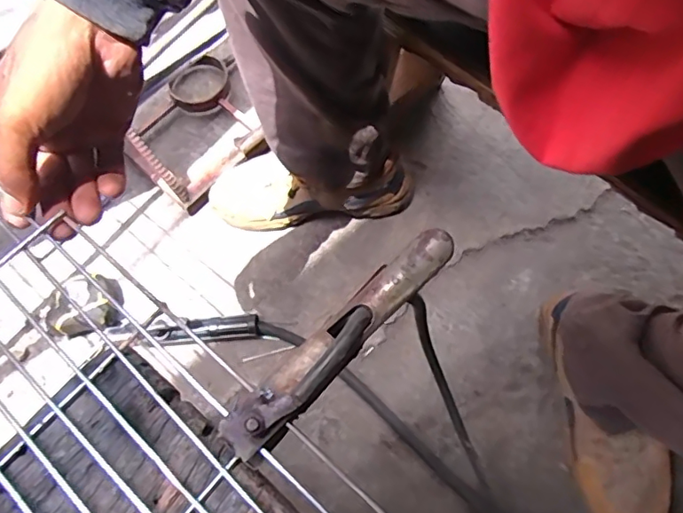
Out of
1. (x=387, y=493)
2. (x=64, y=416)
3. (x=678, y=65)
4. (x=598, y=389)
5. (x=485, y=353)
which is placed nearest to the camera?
(x=678, y=65)

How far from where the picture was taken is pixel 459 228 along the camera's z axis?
74.9cm

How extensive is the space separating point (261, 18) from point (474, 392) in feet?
1.635

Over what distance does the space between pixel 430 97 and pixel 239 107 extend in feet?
1.008

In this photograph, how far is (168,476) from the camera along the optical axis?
0.908 ft

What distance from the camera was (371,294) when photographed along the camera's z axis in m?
0.300

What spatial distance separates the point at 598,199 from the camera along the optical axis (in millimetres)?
763

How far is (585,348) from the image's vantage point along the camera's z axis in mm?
565

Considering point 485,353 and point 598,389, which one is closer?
point 598,389

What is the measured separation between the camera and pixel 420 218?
76.1cm

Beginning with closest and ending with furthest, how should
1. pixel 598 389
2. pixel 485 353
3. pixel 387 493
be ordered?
pixel 598 389
pixel 387 493
pixel 485 353

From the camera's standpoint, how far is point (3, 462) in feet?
0.922

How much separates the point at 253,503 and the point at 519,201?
615mm

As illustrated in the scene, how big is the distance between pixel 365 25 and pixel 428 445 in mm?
484

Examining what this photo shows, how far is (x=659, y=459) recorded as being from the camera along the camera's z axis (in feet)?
1.935

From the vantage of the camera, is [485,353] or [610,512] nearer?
[610,512]

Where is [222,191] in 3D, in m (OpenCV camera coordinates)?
(-0.172, -0.094, 0.764)

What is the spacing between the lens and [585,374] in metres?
0.559

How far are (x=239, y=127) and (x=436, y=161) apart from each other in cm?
31.5

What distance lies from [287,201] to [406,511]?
415mm

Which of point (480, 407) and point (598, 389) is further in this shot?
point (480, 407)

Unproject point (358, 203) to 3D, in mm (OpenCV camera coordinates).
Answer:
(24, -73, 727)

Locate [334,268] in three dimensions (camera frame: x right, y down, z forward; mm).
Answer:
(-9, 16, 720)
